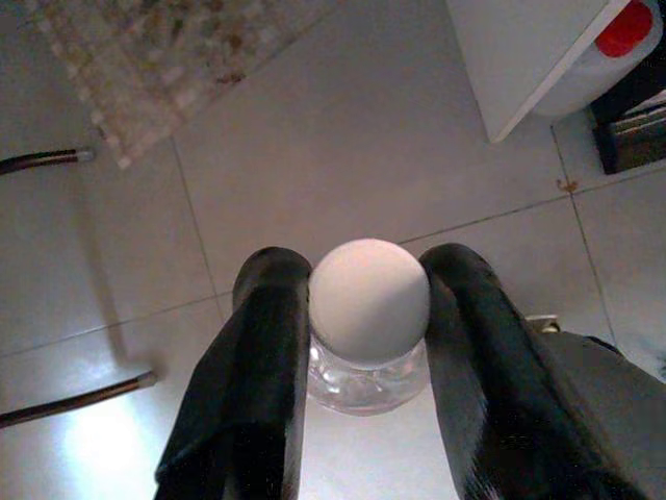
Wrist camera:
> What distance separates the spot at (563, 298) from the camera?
The estimated depth of the spot at (563, 298) from the camera is 613 millimetres.
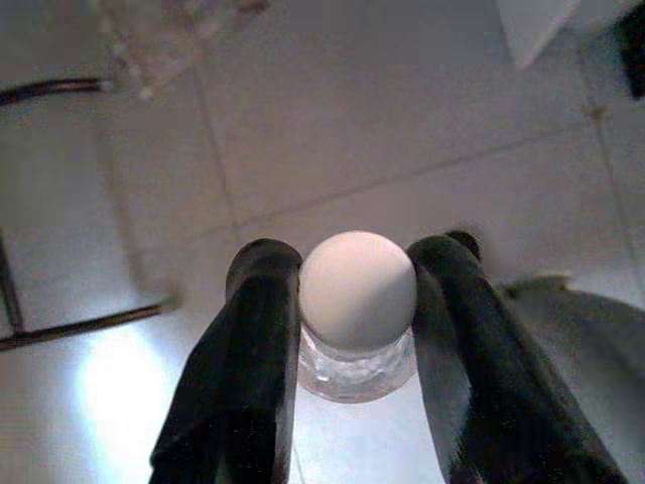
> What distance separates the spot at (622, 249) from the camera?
The estimated depth of the spot at (622, 249) from the camera is 590 millimetres.
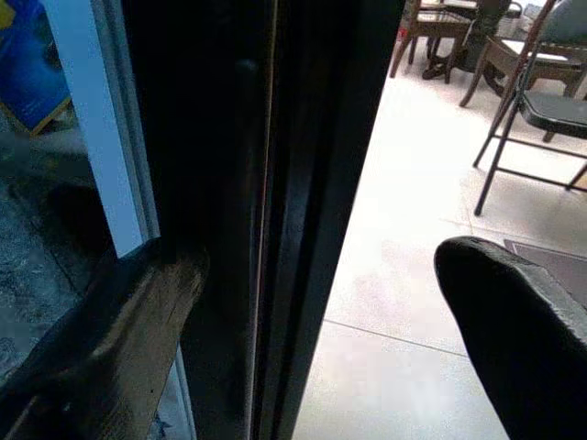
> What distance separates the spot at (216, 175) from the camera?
The estimated depth of the spot at (216, 175) from the camera is 97 millimetres.
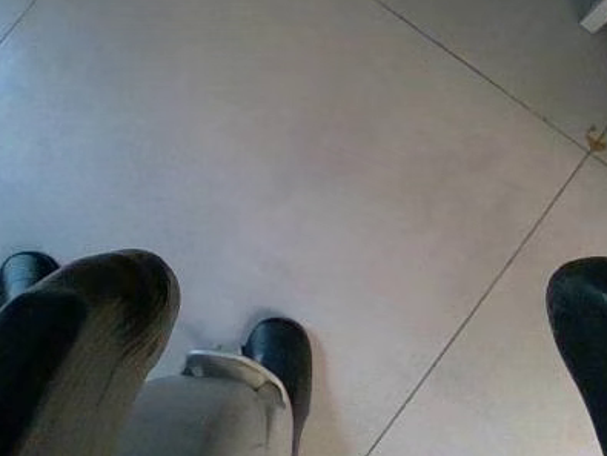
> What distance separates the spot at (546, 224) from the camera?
The estimated depth of the spot at (546, 224) from the camera is 610 millimetres.
